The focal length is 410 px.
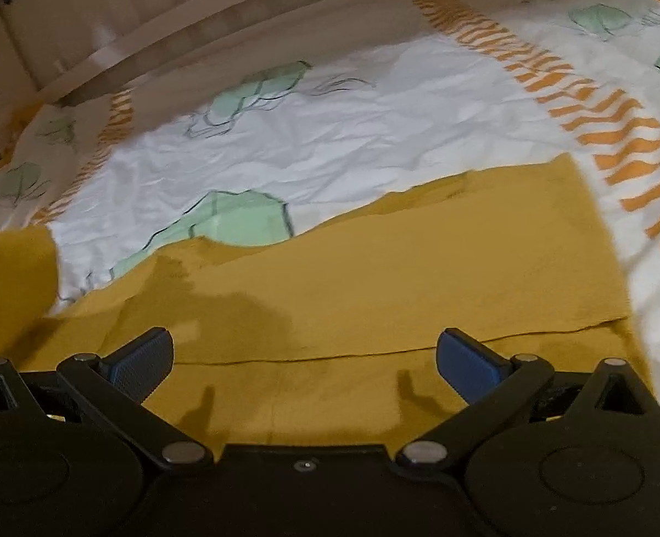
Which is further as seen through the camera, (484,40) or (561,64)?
(484,40)

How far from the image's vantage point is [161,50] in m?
1.01

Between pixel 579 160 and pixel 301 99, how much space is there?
0.42 metres

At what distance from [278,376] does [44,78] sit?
1445 mm

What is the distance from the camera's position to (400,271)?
0.26m

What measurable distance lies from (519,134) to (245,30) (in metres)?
0.88

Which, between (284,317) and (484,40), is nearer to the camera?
(284,317)

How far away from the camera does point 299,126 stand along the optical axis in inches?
20.10

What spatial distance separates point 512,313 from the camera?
208 millimetres

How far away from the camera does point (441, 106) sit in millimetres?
420

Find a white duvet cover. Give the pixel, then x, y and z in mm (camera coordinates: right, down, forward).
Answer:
(357, 137), at (31, -142, 433)

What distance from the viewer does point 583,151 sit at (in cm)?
28.5

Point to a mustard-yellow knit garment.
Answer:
(411, 263)

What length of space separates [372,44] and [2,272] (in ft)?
2.37

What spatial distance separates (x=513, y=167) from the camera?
0.30 meters

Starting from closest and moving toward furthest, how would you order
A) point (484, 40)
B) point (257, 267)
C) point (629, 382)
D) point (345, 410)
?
point (629, 382)
point (345, 410)
point (257, 267)
point (484, 40)

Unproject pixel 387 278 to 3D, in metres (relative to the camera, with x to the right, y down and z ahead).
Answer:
(0.036, 0.006, 0.259)

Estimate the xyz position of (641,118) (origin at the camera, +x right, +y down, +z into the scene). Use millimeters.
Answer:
(289, -129, 278)

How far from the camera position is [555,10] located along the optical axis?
1.771 feet
